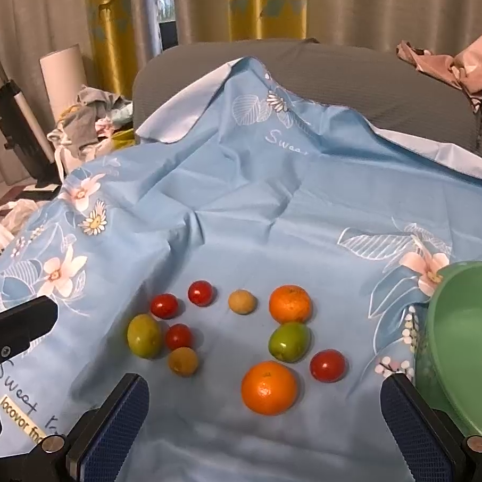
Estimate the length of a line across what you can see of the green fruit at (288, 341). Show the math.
Actual span ≈ 3.7 cm
Endpoints: (270, 336), (309, 347)
Span in pixels = √((309 − 270)² + (347 − 336)²) = 41 px
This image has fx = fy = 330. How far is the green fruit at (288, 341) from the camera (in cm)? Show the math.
Depth = focal length × actual span ÷ span in pixels = 330 × 3.7 ÷ 41 = 29.8 cm
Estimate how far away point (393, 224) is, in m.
0.434
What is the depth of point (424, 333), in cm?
24.5
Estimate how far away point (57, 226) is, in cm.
43.6
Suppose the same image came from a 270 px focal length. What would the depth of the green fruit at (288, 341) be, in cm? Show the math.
Depth = focal length × actual span ÷ span in pixels = 270 × 3.7 ÷ 41 = 24.4 cm
